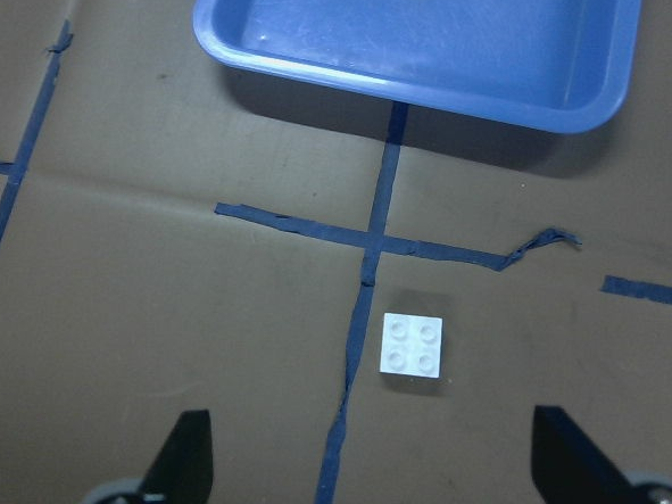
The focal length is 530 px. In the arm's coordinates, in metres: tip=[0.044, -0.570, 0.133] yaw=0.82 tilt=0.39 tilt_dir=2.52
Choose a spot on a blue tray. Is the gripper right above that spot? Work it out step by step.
Blue tray: at (511, 40)
Where the gripper would land: (367, 407)
Gap right in the image ≈ 0.103 m
Gap up in the image ≈ 0.224 m
Image right, in the arm's axes = (cos(yaw), sin(yaw)) = (cos(0.82), sin(0.82)) = (0.682, 0.731)
Image up, in the arm's axes = (-sin(yaw), cos(yaw)) = (-0.731, 0.682)
Move = gap right · image right + gap up · image up = 0.103 · (0.682, 0.731) + 0.224 · (-0.731, 0.682) = (-0.093, 0.228) m
Target = tip + move = (0.044, -0.570) + (-0.093, 0.228) = (-0.049, -0.342) m
Length of the move = √((-0.093)² + 0.228²) = 0.246 m
Lined up (within 0.02 m)? 0.246 ≥ 0.02, so no
